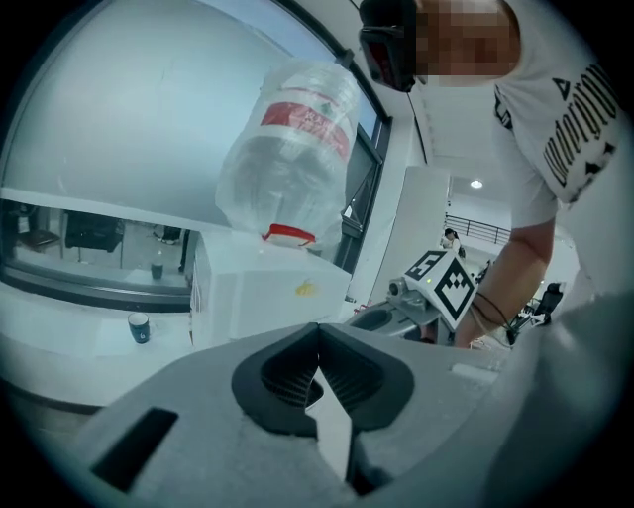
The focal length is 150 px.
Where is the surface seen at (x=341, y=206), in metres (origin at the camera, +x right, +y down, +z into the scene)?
(0.059, -0.110, 0.351)

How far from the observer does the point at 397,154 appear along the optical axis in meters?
1.316

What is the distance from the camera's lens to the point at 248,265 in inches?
7.24

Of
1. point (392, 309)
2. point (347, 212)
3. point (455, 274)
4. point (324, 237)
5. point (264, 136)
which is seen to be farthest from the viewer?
point (347, 212)

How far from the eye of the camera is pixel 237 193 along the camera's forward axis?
243mm

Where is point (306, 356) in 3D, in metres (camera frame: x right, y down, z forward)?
(-0.006, 0.065, 0.083)

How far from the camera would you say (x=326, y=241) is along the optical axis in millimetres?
379

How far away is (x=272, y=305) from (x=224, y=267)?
88 mm

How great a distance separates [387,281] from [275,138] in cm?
135.4

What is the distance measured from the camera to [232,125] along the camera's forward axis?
0.536 m

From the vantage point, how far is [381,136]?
142.0 centimetres

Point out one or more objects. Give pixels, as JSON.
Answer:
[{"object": "pale counter", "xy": [59, 338]}, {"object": "upturned clear bottle", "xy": [288, 150]}, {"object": "white water dispenser", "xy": [263, 299]}]

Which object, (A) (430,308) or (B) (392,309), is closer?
(A) (430,308)

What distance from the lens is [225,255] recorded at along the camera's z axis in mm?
192

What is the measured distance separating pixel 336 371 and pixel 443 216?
4.737 feet

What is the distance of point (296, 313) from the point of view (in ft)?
0.804

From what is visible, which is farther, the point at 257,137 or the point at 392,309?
the point at 257,137

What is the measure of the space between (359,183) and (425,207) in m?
0.671
